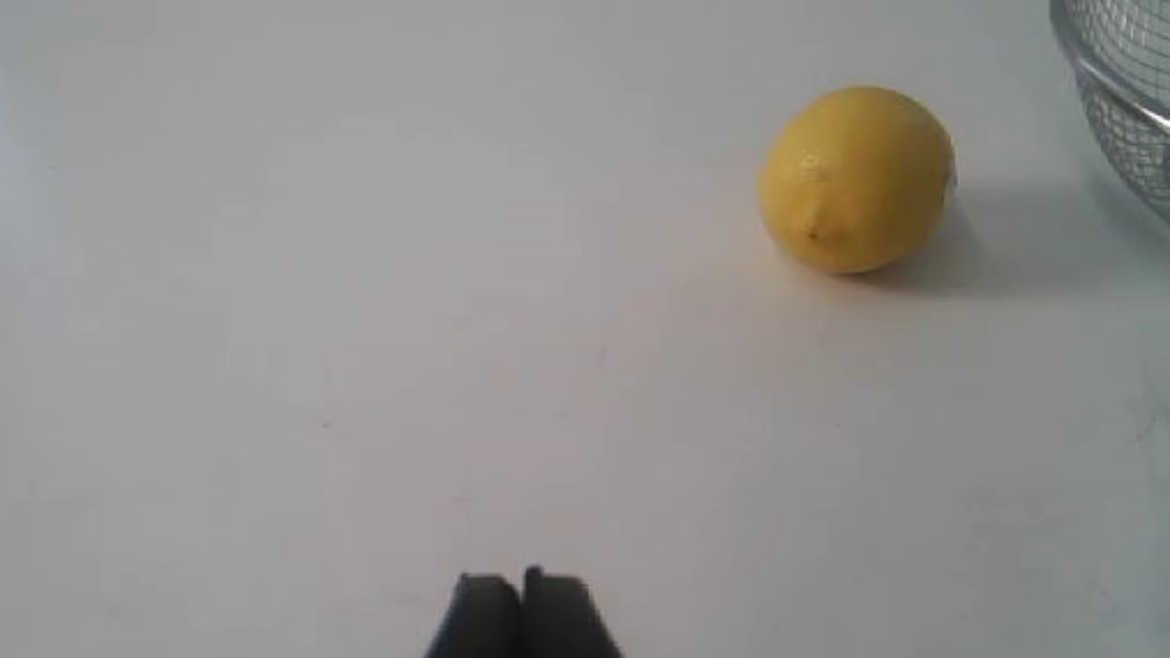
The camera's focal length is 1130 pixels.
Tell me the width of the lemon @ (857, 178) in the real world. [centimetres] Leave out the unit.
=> 5.6
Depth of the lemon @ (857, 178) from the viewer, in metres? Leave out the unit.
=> 0.337
